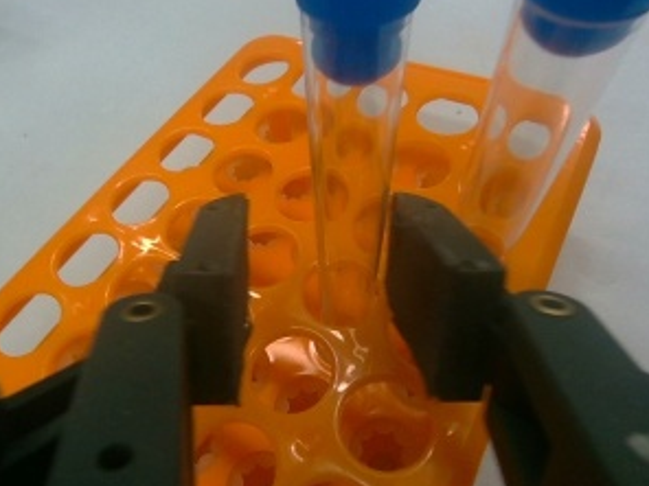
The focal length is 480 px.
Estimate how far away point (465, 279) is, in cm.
7.0
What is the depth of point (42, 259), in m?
0.13
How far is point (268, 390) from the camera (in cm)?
10.4
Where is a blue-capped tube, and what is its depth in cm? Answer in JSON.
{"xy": [579, 14], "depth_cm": 5.2}
